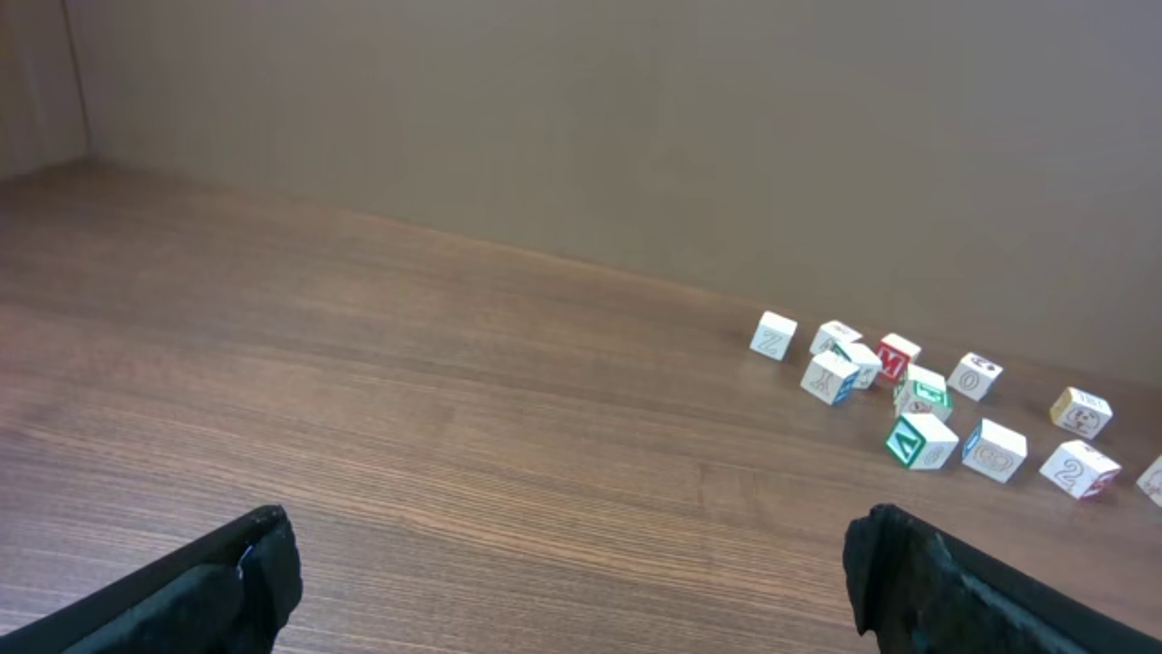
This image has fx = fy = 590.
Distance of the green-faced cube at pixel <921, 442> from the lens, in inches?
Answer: I'd say 16.4 inches.
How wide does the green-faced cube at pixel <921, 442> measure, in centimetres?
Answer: Probably around 4.2 centimetres.
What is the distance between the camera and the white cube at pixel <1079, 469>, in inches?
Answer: Approximately 17.1 inches.
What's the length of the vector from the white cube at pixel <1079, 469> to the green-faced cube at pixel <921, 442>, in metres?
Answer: Around 0.131 metres, point to point.
